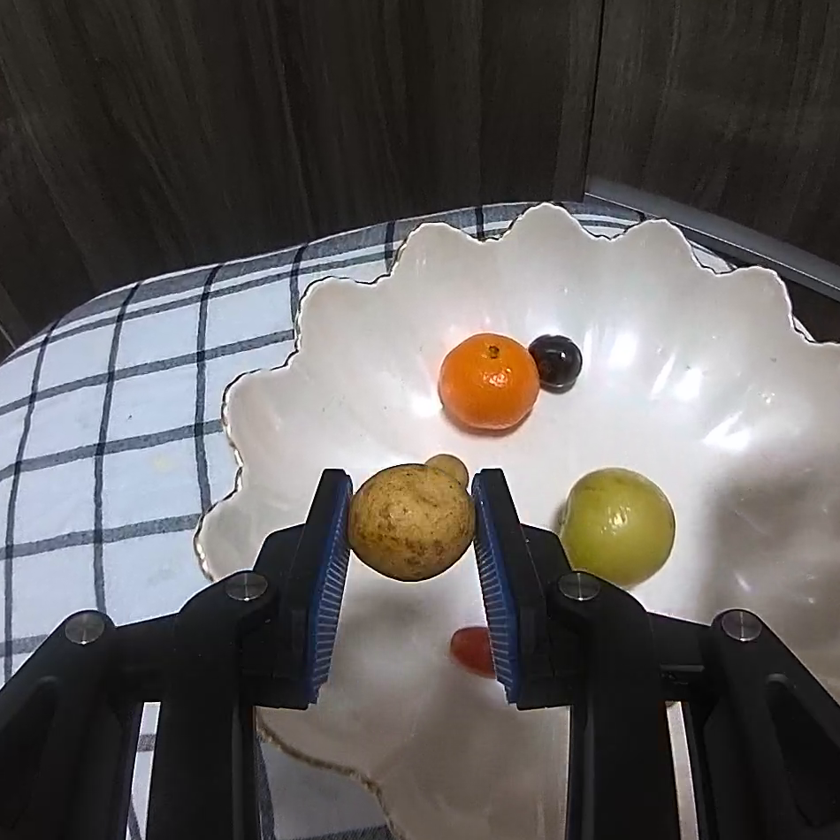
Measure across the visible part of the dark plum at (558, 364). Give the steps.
Actual span ≈ 3.0 cm
Edges: (548, 335), (568, 390)
Span in the image = sqrt((568 - 548)^2 + (390 - 335)^2) = 59 px
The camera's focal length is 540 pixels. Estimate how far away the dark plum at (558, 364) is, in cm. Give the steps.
Distance from the camera = focal length * actual span / span in the image = 540 * 3.0 / 59 = 27.5 cm
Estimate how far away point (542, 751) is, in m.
0.155
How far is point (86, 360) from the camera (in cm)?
30.7
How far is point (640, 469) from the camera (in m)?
0.235
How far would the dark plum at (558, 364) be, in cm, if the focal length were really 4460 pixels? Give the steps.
Distance from the camera = focal length * actual span / span in the image = 4460 * 3.0 / 59 = 226.8 cm
